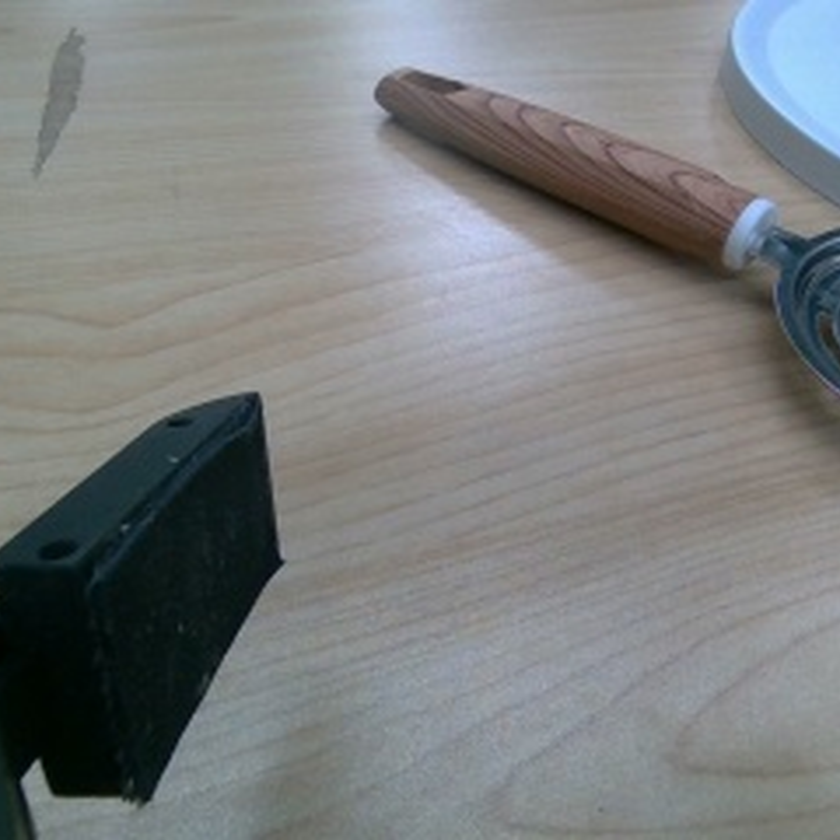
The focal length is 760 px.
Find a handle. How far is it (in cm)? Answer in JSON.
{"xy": [666, 201], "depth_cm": 17.9}
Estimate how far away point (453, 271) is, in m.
0.183
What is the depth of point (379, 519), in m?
0.136
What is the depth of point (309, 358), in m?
0.161
